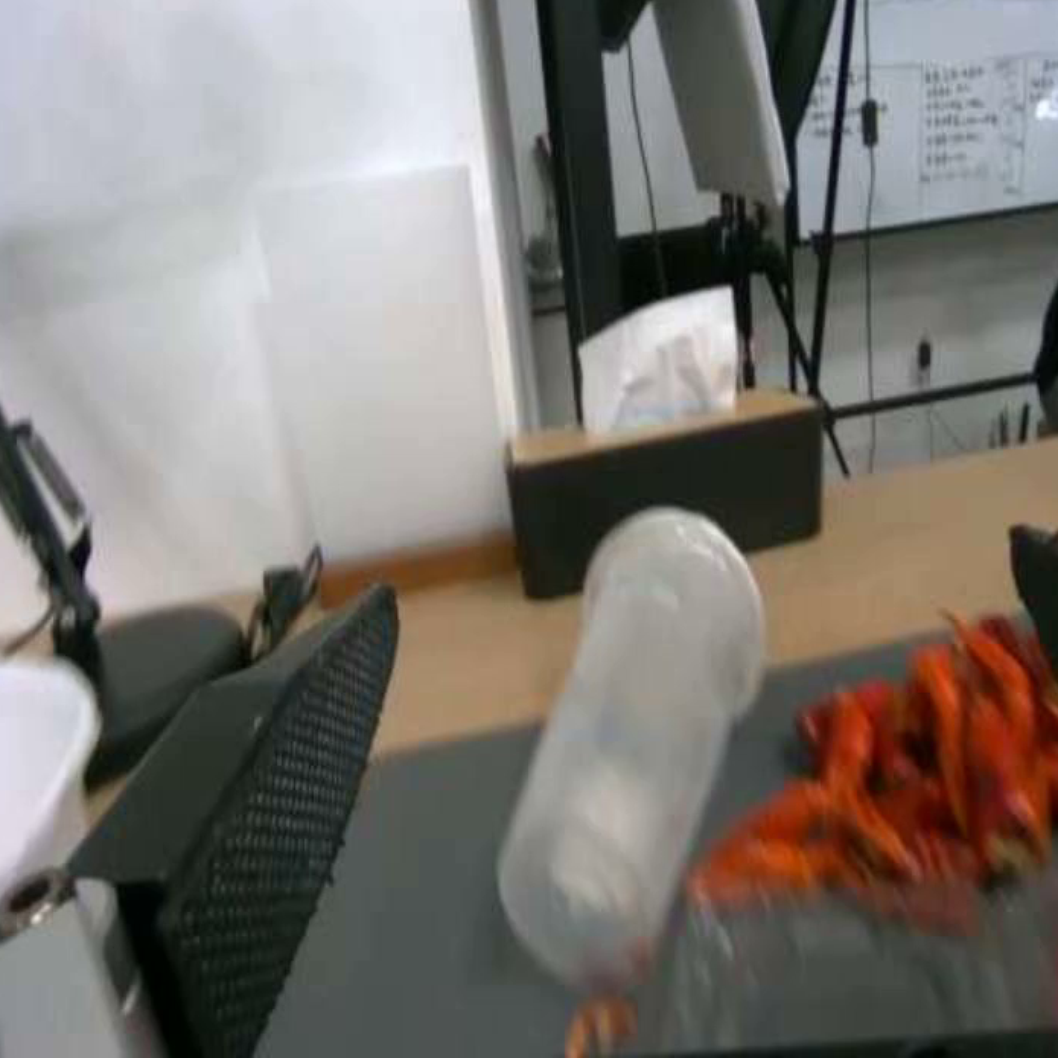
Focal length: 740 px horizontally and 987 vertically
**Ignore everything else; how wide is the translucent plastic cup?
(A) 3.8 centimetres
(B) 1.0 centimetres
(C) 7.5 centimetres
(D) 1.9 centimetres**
(C)

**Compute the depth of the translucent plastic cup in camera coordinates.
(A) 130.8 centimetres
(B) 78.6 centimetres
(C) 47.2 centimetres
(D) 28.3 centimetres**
(D)

